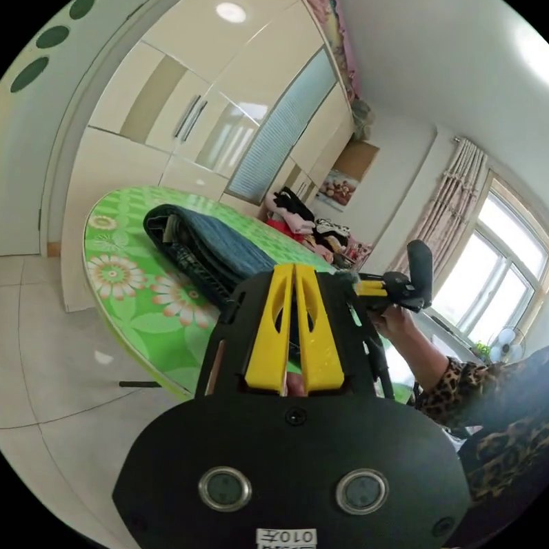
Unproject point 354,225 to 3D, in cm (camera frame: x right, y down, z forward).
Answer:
(125.3, -76.4, 282.8)

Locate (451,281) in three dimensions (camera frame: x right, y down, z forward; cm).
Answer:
(293.3, 13.9, 238.0)

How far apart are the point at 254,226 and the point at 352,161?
104.85 inches

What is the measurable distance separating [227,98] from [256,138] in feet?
1.516

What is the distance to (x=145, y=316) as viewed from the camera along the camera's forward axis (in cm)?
21.6

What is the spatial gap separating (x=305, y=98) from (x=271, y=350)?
2133mm

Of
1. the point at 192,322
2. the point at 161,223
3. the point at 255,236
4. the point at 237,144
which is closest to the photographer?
the point at 192,322

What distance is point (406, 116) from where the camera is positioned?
2.082 m

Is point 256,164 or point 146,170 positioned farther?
point 256,164

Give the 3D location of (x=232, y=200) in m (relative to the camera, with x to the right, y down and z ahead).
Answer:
(-0.372, -0.646, 1.605)

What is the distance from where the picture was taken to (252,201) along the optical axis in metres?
1.810

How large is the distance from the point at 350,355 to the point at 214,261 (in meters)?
0.283

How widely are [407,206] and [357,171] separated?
3.220 feet

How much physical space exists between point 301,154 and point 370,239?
1630 millimetres

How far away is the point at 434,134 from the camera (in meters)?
1.894

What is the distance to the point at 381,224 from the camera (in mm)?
2592

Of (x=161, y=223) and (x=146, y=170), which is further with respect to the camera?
(x=146, y=170)

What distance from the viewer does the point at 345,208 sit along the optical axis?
2870 mm

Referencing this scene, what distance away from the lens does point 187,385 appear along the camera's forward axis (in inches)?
6.95

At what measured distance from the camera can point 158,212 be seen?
0.344 m

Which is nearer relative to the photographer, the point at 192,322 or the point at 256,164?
the point at 192,322

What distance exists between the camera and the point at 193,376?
0.617 ft

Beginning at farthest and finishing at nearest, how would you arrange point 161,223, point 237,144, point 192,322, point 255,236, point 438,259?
1. point 438,259
2. point 237,144
3. point 255,236
4. point 161,223
5. point 192,322
